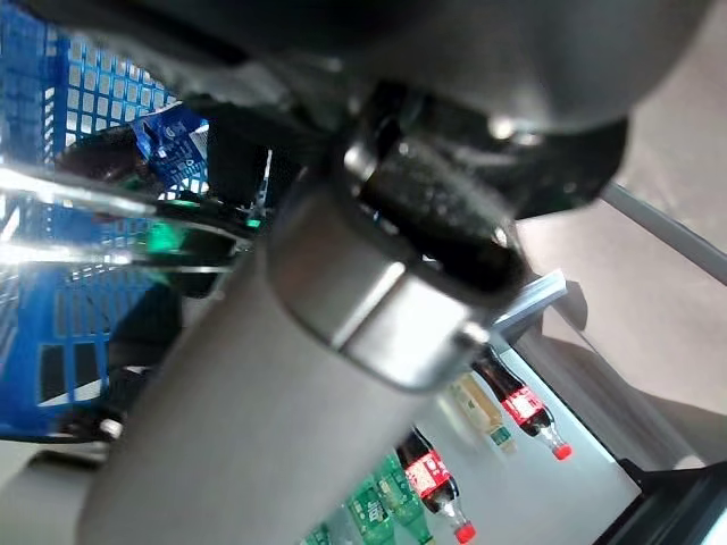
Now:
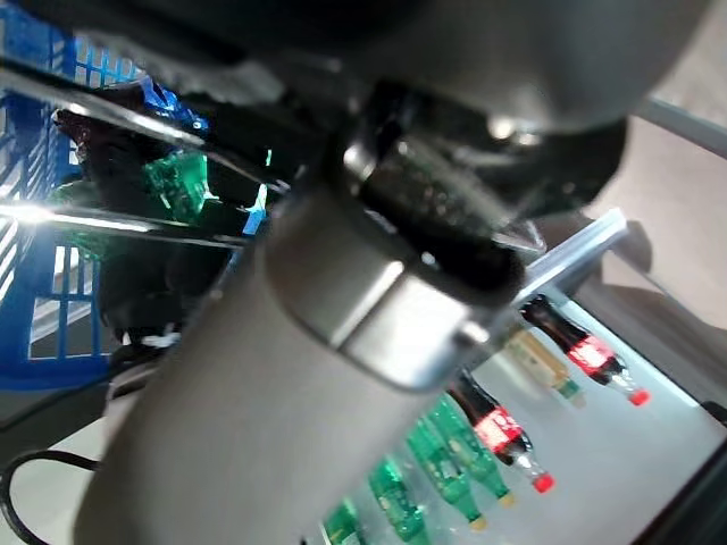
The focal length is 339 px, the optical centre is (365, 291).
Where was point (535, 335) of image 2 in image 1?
[475, 379]
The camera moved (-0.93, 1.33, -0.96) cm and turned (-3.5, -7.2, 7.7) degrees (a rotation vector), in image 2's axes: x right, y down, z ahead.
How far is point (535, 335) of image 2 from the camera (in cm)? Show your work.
Same point in image 1: (475, 379)
Lens distortion: small
With the camera's turn undone = (475, 379) rotated by (3.5, 7.2, -7.7) degrees = (533, 342)
Disparity in y = 342 - 335 = 7 px, too small to triangulate
Depth ≈ 74.6 cm
